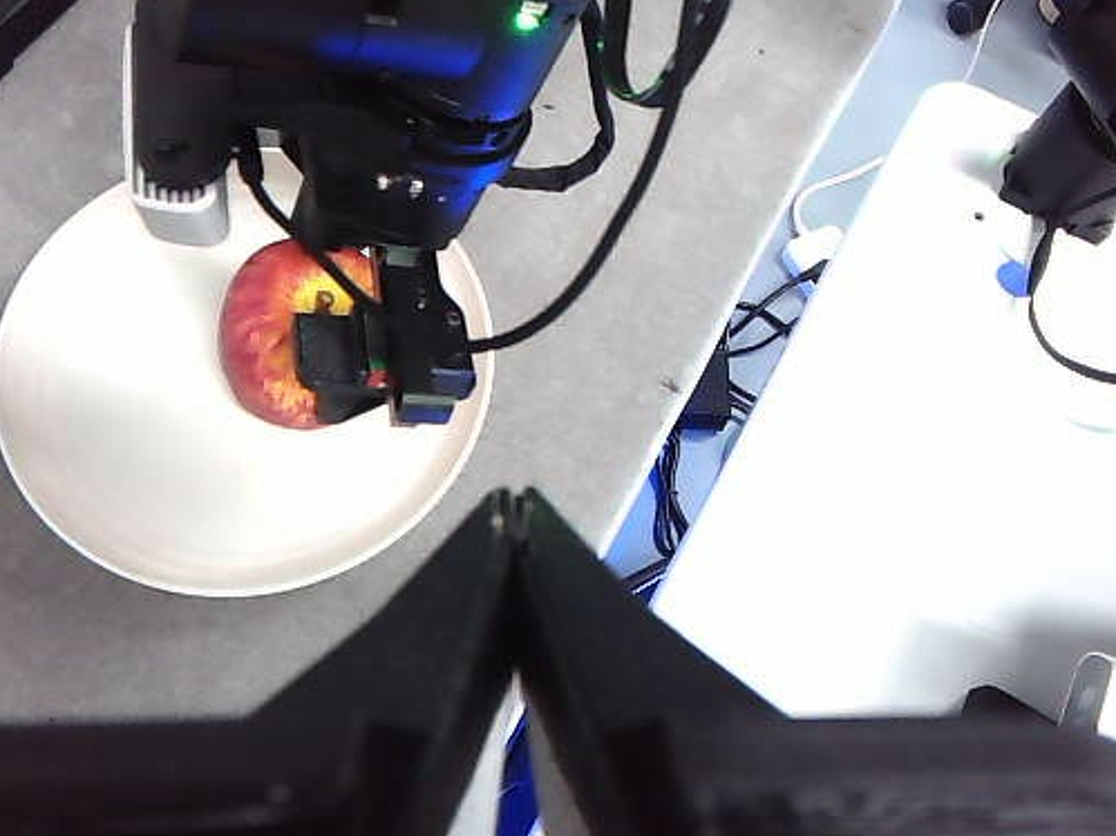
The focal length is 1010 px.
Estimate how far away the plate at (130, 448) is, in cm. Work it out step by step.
True span ≈ 19.6 cm
Edges: (25, 271), (399, 535)
Span in the image = √((399 - 25)² + (535 - 271)²) = 458 px
Depth = focal length · true span / span in the image = 1010 · 19.6 / 458 = 43.2 cm
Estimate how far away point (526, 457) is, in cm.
43.7
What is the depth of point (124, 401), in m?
0.42
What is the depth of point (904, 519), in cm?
44.1
